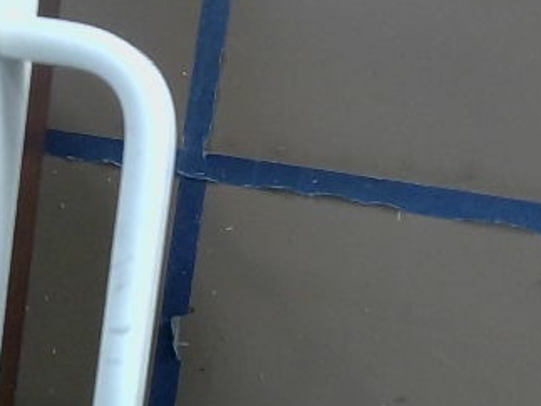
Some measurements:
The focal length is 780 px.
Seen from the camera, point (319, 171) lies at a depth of 26 centimetres.
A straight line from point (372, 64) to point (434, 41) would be 2 centimetres long.
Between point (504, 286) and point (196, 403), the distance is 11 centimetres.
